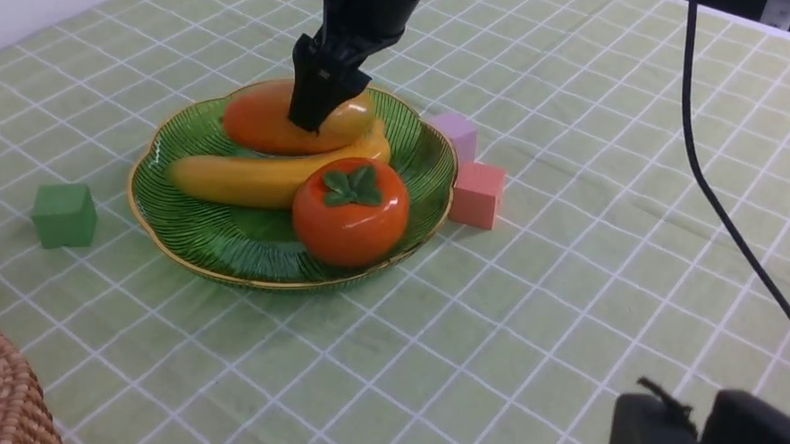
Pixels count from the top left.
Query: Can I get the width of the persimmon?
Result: 3.4in
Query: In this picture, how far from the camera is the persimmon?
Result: 23.1in
